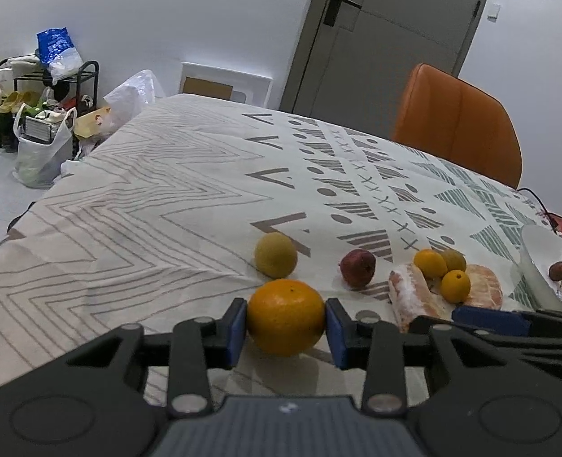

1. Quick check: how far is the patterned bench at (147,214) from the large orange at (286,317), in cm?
Roughly 13.5 cm
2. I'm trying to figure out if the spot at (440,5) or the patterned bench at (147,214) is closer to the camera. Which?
The patterned bench at (147,214)
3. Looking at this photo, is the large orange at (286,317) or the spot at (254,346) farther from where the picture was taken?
The spot at (254,346)
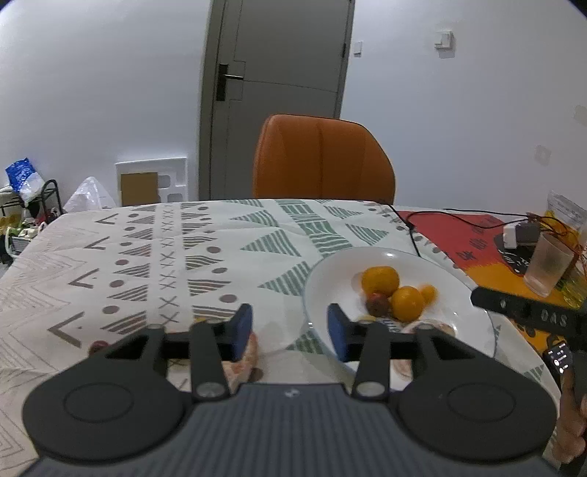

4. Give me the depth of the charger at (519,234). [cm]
Roughly 46.9 cm
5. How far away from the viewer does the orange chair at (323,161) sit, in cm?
Roughly 80.9 cm
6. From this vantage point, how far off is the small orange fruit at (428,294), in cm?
Roughly 27.6 cm
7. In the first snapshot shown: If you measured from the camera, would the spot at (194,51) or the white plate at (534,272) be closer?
The white plate at (534,272)
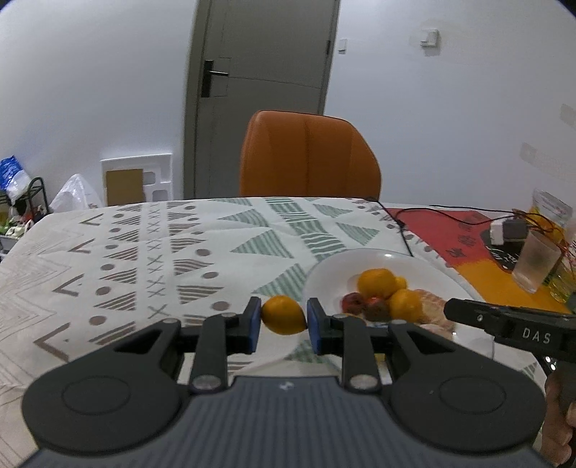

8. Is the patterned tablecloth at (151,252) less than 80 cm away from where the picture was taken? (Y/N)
Y
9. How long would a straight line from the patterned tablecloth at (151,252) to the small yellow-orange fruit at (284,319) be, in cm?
Roughly 24.7 cm
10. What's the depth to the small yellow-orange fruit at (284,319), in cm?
Roughly 13.3 cm
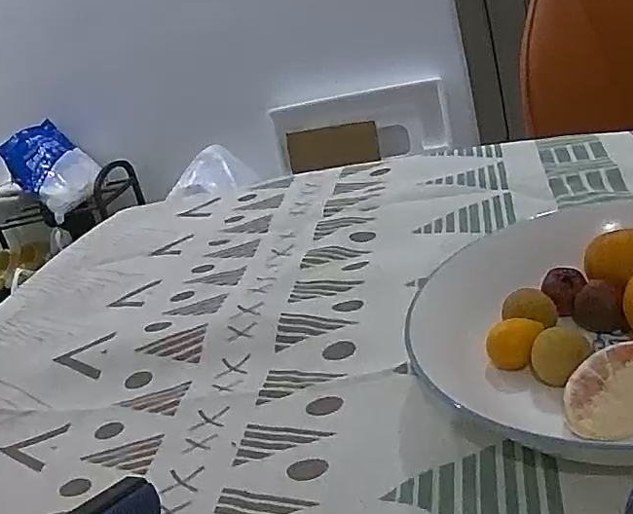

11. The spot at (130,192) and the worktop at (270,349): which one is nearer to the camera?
The worktop at (270,349)
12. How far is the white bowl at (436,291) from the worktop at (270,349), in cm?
Roughly 11.1 cm
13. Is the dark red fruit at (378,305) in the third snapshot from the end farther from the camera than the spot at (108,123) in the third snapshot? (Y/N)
N
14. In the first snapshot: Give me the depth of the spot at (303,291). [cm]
Roughly 14.2 cm
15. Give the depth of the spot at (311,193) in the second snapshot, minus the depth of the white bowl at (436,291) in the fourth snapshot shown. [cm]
44.4 cm
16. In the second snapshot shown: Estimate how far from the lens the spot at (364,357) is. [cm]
Roughly 7.5 cm
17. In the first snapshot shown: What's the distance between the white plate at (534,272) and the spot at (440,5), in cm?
Roughly 170.8 cm
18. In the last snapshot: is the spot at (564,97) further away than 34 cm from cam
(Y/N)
Y
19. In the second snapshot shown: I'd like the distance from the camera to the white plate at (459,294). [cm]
Roughly 27.6 cm
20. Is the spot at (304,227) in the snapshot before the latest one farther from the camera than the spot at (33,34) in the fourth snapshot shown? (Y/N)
N
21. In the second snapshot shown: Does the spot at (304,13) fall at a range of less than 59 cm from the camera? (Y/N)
N
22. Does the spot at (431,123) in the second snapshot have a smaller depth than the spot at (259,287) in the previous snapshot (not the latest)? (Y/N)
N
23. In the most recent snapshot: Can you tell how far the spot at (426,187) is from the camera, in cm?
Roughly 57.2 cm
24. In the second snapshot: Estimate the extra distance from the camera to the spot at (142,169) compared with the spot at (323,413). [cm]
Roughly 136.5 cm
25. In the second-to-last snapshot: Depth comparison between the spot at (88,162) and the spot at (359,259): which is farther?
The spot at (88,162)
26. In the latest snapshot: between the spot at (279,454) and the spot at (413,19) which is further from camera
The spot at (413,19)
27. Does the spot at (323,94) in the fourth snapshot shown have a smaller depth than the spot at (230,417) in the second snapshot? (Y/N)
N
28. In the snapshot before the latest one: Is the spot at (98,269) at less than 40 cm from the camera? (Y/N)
Y
